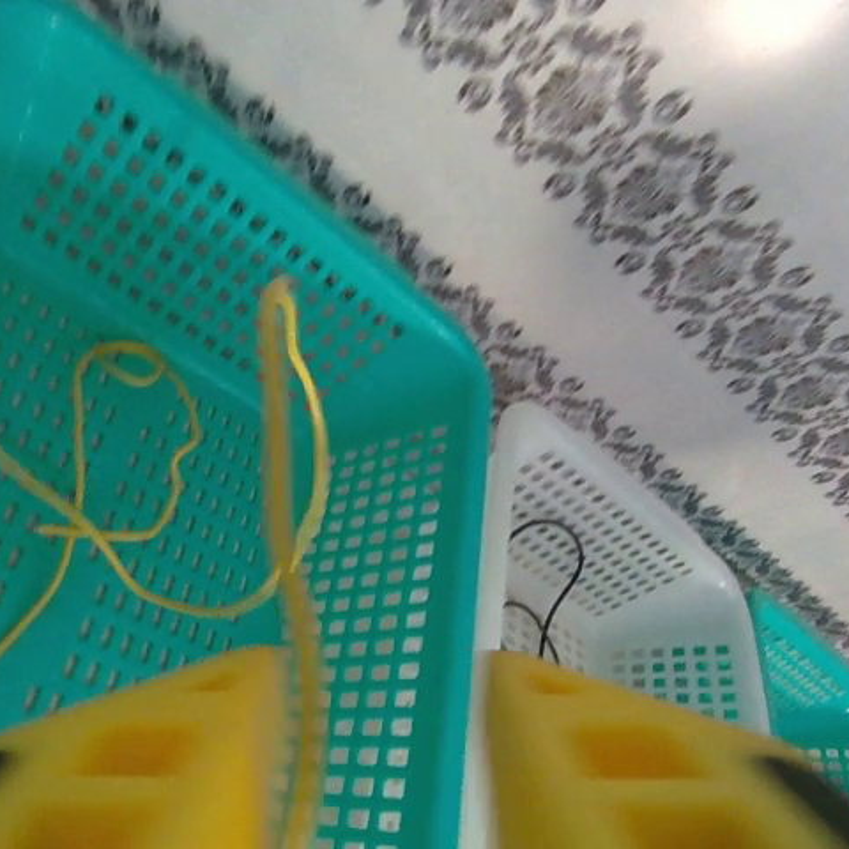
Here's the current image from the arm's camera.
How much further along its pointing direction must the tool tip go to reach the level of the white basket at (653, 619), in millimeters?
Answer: 310
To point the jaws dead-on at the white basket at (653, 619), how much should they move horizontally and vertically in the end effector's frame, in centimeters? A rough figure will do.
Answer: 19 right, then 26 down
